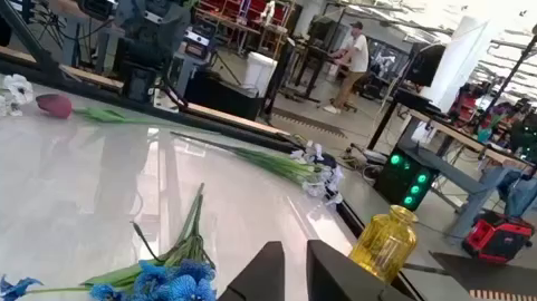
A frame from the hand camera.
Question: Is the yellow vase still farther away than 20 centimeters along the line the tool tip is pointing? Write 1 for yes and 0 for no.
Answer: 1

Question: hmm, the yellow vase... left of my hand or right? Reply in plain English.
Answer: Easy: right.

